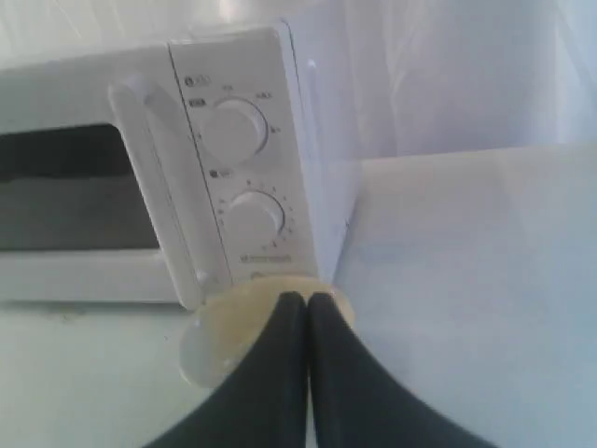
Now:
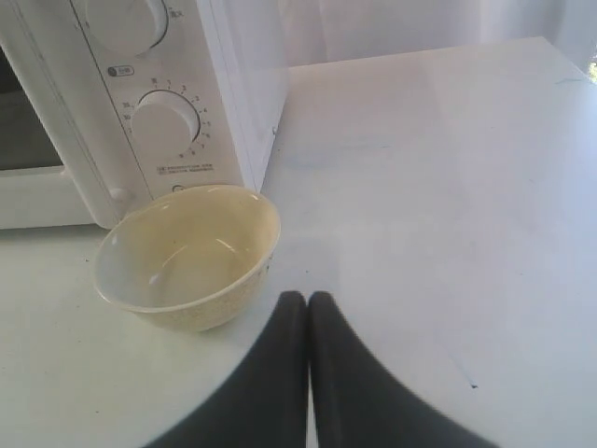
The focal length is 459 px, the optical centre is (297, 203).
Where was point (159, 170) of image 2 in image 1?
[242, 259]
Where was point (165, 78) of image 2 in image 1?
[259, 181]
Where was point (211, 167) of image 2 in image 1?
[289, 258]
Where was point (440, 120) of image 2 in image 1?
[514, 222]
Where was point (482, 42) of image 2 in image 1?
[556, 143]
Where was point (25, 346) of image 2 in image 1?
[109, 419]
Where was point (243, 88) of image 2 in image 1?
[323, 187]
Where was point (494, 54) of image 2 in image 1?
[570, 156]
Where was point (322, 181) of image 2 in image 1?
[392, 276]
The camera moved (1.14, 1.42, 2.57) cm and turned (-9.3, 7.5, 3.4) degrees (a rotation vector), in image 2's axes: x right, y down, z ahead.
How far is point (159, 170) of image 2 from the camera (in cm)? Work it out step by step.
Same point in image 1: (242, 259)
Lens distortion: small
Without the rotation = (242, 259) rotated by (9.3, -7.5, -3.4) degrees = (182, 190)
Shift in x = 182 − 159 = 23 px
Pixels from centre = 182 − 297 = -115 px
Depth = (focal length × move right − pixels from centre × move ahead) ÷ shift = (459 × 1.14 − (-115) × 2.57) ÷ 23 = (523.26 − (-295.55)) ÷ 23 = 818.81 ÷ 23 = 35.6 cm
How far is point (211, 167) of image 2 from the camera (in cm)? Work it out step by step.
Same point in image 1: (289, 258)
Lens distortion: small
Without the rotation = (289, 258) rotated by (9.3, -7.5, -3.4) degrees = (230, 186)
Shift in x = 230 − 211 = 19 px
Pixels from centre = 230 − 297 = -67 px
Depth = (focal length × move right − pixels from centre × move ahead) ÷ shift = (459 × 1.14 − (-67) × 2.57) ÷ 19 = (523.26 − (-172.19)) ÷ 19 = 695.45 ÷ 19 = 36.6 cm
